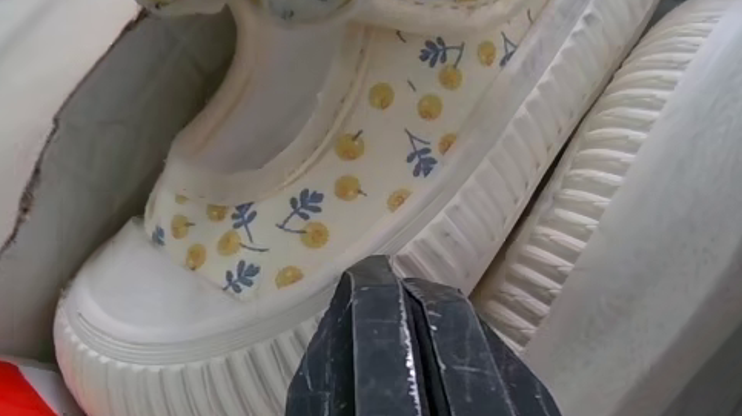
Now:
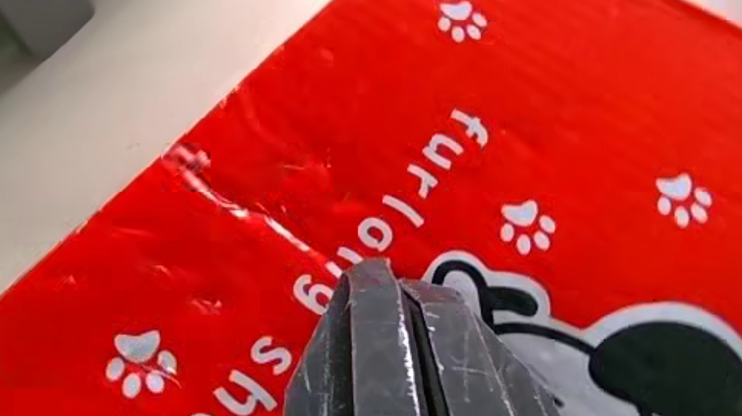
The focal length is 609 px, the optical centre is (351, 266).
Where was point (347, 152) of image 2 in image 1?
out of view
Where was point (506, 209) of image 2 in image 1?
out of view
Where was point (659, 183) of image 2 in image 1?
out of view
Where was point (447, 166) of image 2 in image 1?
out of view
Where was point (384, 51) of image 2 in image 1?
out of view
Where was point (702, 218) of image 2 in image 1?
out of view
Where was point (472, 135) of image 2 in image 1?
out of view
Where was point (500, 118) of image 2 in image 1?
out of view
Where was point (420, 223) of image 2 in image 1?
out of view
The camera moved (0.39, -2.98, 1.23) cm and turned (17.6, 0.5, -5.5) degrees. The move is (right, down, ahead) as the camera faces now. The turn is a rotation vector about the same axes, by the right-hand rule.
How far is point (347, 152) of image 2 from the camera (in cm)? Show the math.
Same point in image 1: out of view, so can't triangulate
Depth by eye ≈ 12.9 cm
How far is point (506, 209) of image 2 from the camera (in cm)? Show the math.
Same point in image 1: out of view, so can't triangulate
Depth by eye ≈ 12.4 cm
